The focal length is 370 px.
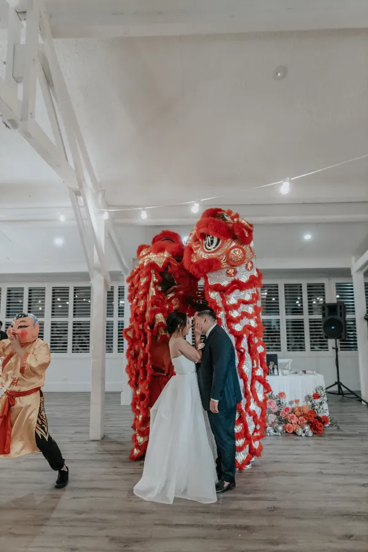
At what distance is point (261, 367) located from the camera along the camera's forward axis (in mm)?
3289

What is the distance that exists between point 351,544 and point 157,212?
4.10 meters

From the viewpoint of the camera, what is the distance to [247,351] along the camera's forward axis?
3.25 metres

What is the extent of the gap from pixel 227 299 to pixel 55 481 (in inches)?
81.1

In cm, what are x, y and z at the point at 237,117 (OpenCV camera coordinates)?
(57, -169, 397)

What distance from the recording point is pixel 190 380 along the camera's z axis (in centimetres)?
283

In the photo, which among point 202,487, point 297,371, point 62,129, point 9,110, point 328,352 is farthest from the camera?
point 328,352

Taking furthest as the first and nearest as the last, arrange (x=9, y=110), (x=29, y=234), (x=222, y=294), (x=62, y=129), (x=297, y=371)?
(x=29, y=234)
(x=297, y=371)
(x=62, y=129)
(x=222, y=294)
(x=9, y=110)

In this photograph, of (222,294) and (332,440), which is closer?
(222,294)

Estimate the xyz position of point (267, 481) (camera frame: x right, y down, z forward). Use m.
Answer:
(0.66, 1.62, 2.95)

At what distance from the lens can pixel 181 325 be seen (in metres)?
2.98

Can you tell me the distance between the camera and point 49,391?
26.9 ft

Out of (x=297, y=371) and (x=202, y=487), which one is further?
(x=297, y=371)

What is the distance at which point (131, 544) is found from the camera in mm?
2037

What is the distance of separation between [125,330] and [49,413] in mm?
3119

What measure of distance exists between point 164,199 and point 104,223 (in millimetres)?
841

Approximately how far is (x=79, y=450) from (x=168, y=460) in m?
1.63

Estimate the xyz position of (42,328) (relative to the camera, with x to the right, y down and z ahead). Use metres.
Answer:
(-3.26, 1.20, 8.56)

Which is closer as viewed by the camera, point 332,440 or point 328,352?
point 332,440

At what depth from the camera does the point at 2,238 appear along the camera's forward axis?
679 cm

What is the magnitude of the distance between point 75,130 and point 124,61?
0.76 meters

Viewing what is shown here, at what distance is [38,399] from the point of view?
113 inches

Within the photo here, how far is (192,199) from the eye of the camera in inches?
189
